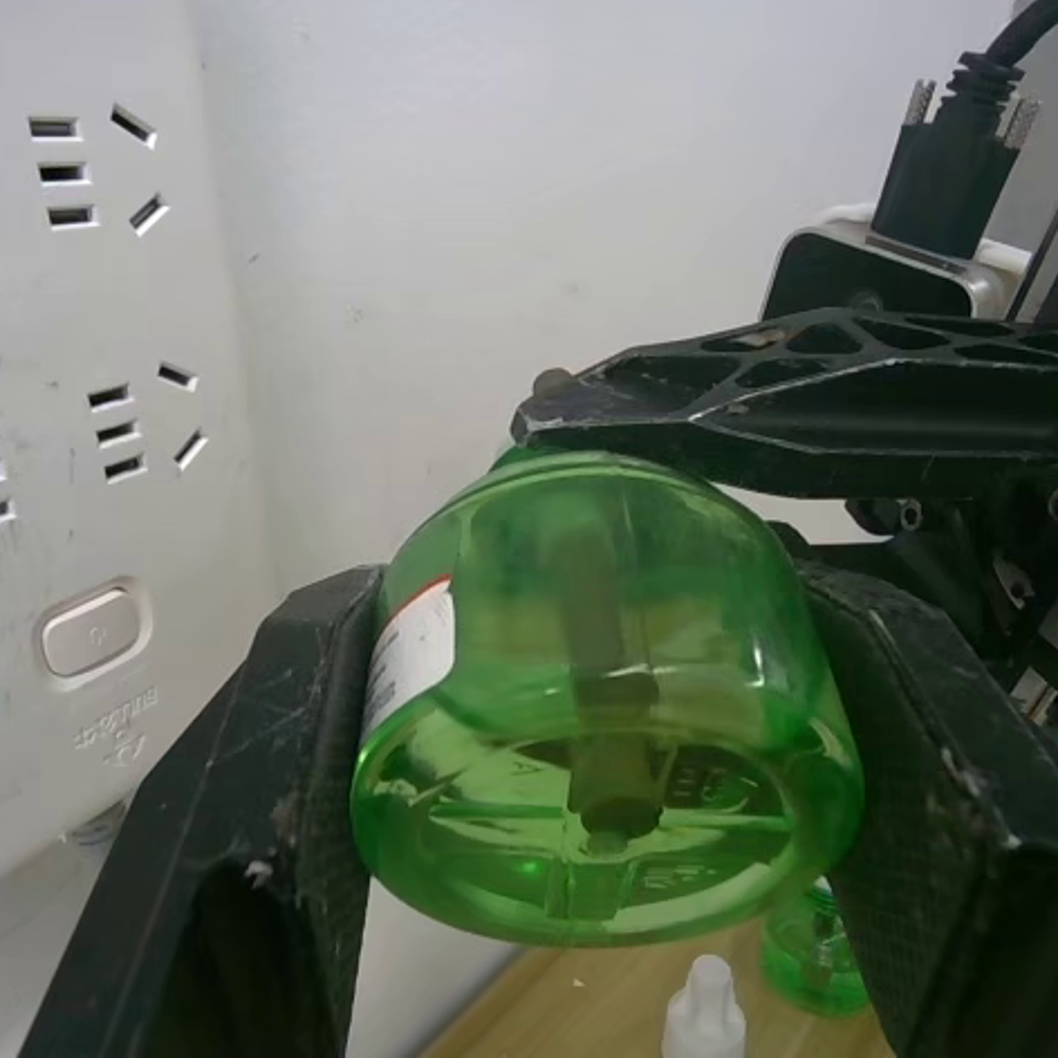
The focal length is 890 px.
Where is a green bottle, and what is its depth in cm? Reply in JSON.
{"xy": [608, 756], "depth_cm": 6.7}
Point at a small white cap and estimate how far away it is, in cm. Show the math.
Position in the image: (702, 1014)
Opposite edges: (669, 1006), (738, 1006)
Size in the image = 738 - 669 = 69 px
Actual size: about 2.3 cm
Distance = focal length * actual size / size in the image = 890 * 2.3 / 69 = 29.7 cm
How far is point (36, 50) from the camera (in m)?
0.134
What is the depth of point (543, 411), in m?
0.095
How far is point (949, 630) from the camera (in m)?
0.073
